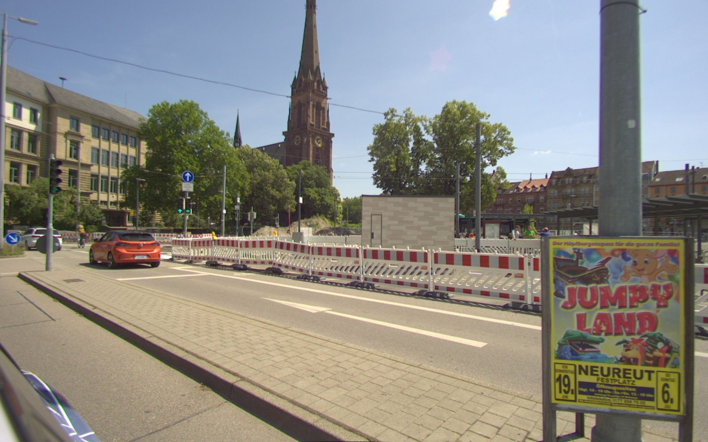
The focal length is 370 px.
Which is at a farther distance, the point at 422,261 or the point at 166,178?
the point at 166,178

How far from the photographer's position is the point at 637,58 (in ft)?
6.14

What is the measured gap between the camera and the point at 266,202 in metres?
63.8

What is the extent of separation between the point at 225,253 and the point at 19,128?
51.5 m

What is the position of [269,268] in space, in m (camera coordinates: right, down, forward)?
(-3.49, 2.07, 16.20)

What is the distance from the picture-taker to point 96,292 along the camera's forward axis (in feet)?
25.2

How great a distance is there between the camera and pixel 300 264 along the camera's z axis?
59.1 ft

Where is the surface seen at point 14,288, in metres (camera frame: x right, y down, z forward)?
(-8.02, 1.62, 8.84)

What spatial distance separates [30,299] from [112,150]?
6812 centimetres

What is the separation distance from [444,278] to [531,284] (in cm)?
284

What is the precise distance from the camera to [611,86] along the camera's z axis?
6.44 ft

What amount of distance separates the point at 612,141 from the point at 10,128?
68.8m

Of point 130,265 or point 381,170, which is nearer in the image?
point 130,265

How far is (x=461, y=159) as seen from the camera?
50.7 meters

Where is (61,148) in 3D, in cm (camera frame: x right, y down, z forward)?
(-4358, -1057, 5589)

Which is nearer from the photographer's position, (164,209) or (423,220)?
(423,220)

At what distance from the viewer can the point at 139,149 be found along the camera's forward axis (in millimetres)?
69335

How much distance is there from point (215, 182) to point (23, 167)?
1026 inches

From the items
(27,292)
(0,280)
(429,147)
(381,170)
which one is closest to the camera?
(27,292)

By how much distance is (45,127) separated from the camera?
55297 millimetres

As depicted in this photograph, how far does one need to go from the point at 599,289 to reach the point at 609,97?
11.3m

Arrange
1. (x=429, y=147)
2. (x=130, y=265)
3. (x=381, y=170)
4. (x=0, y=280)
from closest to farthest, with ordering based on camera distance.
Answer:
(x=0, y=280) → (x=130, y=265) → (x=381, y=170) → (x=429, y=147)

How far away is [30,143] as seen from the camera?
53.6 metres
